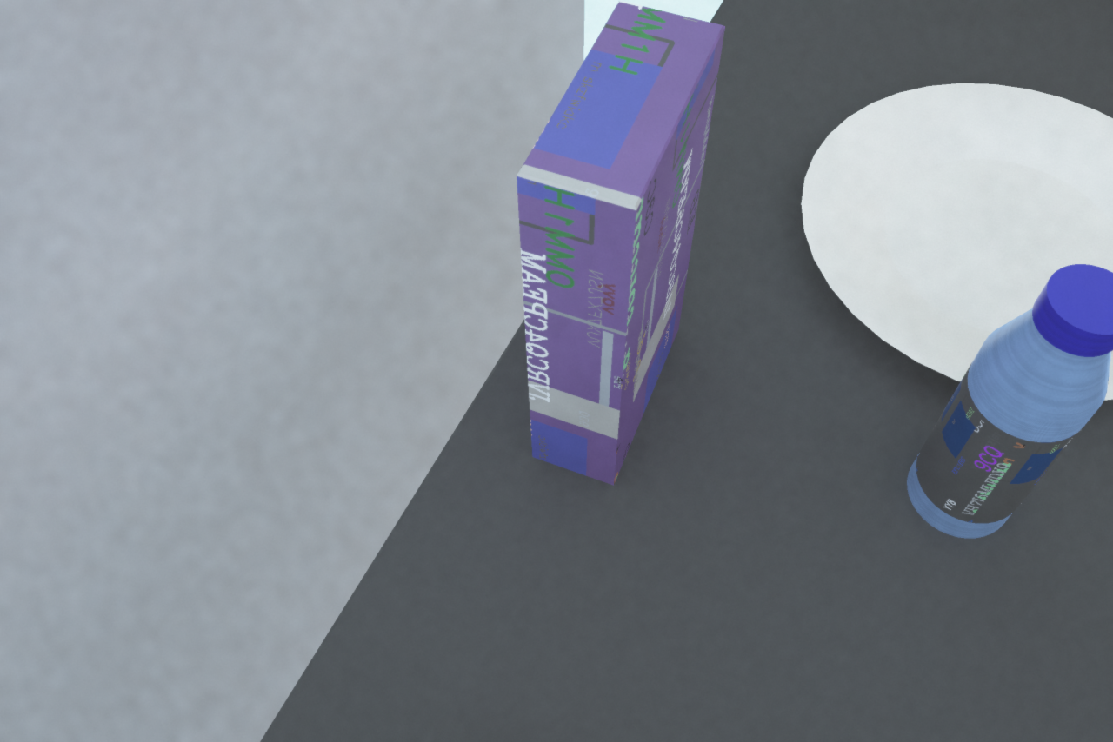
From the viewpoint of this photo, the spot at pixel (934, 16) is 25.5 inches away.
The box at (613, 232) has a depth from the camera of 12.7 inches.
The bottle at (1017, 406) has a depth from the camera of 14.4 inches.
